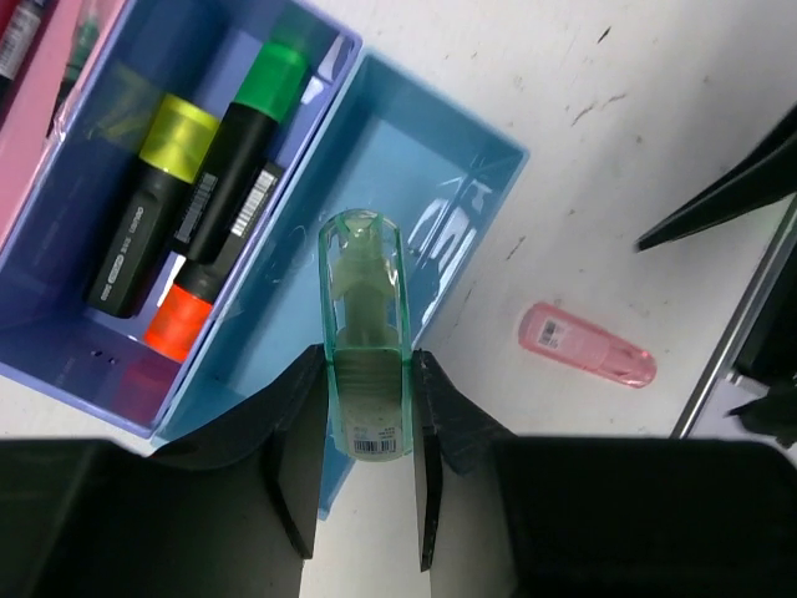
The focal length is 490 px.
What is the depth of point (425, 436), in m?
0.085
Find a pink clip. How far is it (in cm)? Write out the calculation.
Location: (585, 345)
Opposite edges: (579, 369), (597, 325)
Size in the image = sqrt((597 - 579)^2 + (369 - 325)^2) = 48 px
Real size ≈ 2.6 cm
Distance from the camera = focal length * real size / size in the image = 490 * 2.6 / 48 = 26.5 cm
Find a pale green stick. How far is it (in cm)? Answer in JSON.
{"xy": [363, 324], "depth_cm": 13.0}
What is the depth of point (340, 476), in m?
0.199
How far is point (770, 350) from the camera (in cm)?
29.0
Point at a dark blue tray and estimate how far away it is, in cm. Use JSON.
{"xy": [62, 249], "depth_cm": 20.0}
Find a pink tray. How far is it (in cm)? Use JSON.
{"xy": [50, 87], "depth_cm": 22.2}
